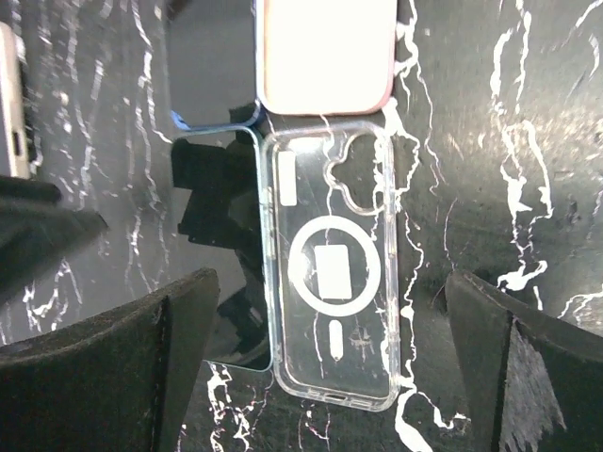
Give me a length estimate for the case located at (329, 239). Answer in cm.
Answer: 15.5 cm
Taking depth into account, what's the distance between the phone located at (324, 40) and the case located at (329, 239), in cm?
Answer: 10.6 cm
